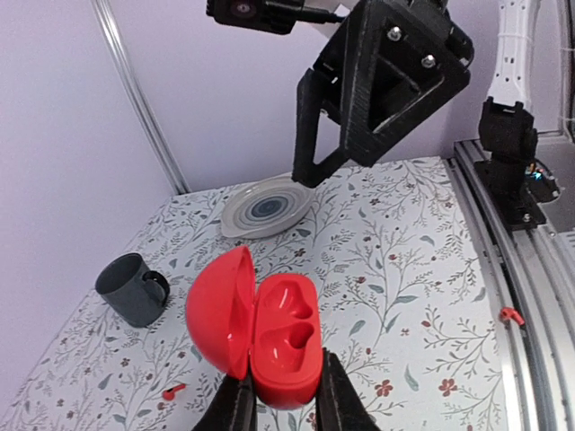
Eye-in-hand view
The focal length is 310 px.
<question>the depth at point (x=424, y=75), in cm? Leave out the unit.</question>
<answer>12.7</answer>
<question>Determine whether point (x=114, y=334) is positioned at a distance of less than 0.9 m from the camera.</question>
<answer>yes</answer>
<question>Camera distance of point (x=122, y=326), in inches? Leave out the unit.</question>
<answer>17.1</answer>
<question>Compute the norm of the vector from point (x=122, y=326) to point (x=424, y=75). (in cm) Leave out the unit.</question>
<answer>52.1</answer>
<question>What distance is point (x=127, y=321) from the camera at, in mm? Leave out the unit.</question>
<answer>413</answer>
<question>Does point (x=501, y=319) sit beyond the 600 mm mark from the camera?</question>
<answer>no</answer>
